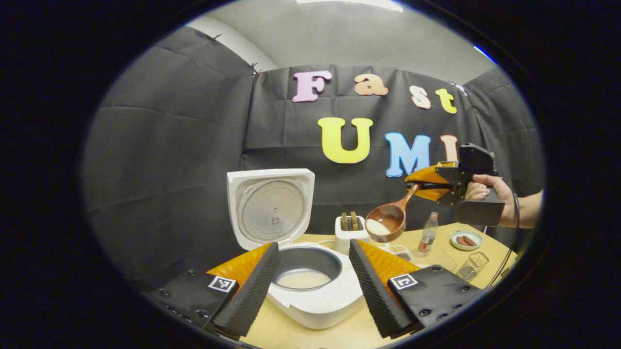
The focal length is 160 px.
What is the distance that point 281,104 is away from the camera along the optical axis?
0.968 metres

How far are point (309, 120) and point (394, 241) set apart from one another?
3.145 ft

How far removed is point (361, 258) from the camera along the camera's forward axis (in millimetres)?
101

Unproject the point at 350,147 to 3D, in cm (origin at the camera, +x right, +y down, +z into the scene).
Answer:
(24.6, -20.7, 92.7)

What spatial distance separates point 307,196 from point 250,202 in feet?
0.598

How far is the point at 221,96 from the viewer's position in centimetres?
72.9

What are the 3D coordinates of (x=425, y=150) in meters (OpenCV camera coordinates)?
(0.779, -0.208, 0.832)

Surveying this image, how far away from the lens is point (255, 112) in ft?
3.236

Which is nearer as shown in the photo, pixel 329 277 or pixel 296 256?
pixel 329 277

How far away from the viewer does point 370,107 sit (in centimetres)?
89.0

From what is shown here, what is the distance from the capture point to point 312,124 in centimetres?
94.8

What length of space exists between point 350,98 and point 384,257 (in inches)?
42.55

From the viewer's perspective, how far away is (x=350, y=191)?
36.76 inches

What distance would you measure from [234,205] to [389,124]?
1.004 meters

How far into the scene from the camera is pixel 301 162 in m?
0.963

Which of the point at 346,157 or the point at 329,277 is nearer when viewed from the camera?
the point at 329,277

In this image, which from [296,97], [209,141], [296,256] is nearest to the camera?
[296,256]

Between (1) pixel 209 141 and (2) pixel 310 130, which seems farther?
(2) pixel 310 130

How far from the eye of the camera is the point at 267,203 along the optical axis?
0.384 meters

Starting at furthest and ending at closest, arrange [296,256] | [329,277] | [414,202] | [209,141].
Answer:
[414,202]
[209,141]
[296,256]
[329,277]

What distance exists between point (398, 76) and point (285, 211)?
4.343 ft

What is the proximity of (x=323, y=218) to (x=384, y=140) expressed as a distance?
695 mm

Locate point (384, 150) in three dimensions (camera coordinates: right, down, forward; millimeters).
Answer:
(468, -192, 887)
